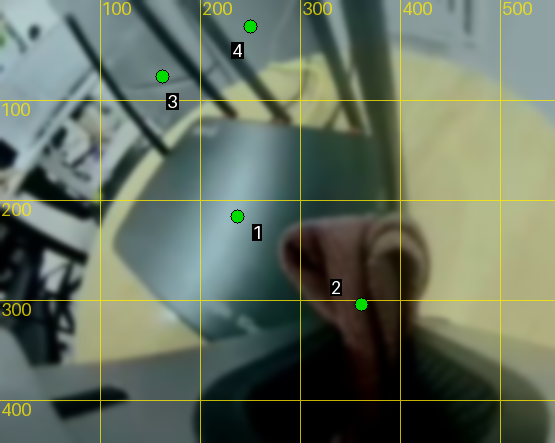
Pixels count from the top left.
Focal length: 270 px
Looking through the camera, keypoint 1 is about 206 mm away.
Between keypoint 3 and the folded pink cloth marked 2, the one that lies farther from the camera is keypoint 3.
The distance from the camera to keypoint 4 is 610 mm.
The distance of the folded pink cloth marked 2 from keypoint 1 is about 134 mm.
